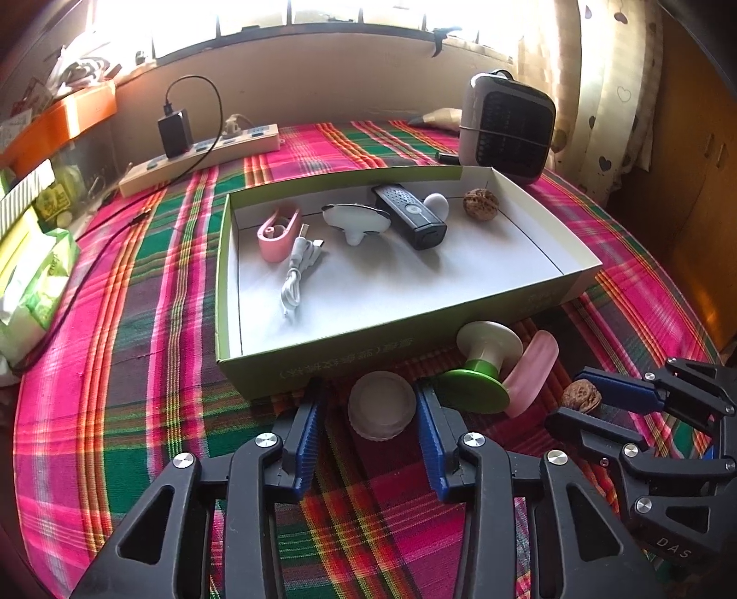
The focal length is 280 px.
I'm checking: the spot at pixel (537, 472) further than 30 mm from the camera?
Yes.
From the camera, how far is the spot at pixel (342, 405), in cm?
12.3
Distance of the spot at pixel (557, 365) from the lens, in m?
0.140
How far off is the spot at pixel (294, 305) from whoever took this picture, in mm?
147
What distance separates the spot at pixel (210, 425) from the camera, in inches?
4.4
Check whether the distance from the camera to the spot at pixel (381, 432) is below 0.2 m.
Yes.
